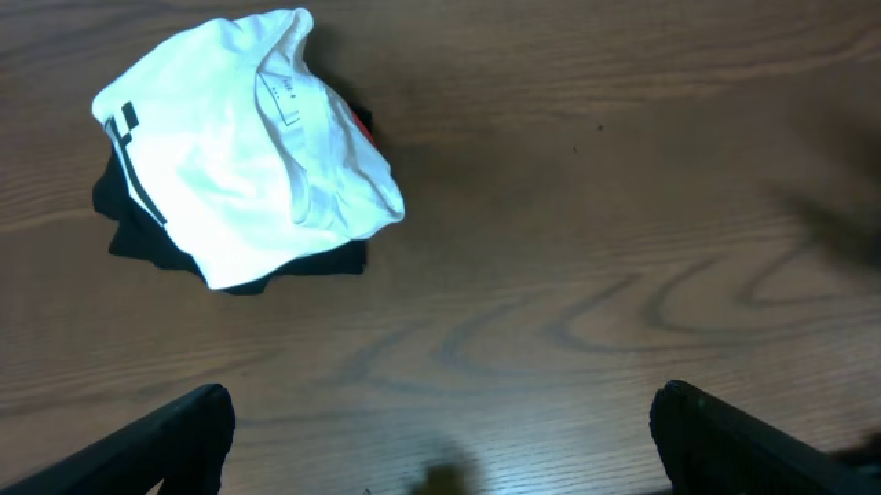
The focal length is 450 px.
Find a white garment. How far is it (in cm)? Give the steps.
Position in the image: (258, 169)
Opposite edges: (182, 31), (298, 256)
Size in the image = sqrt((298 - 182)^2 + (256 - 31)^2) = 253 px
Real size: about 20.4 cm
Depth = focal length * real size / size in the image = 450 * 20.4 / 253 = 36.3 cm
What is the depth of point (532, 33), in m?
0.509
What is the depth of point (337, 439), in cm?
42.8
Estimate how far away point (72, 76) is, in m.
0.515
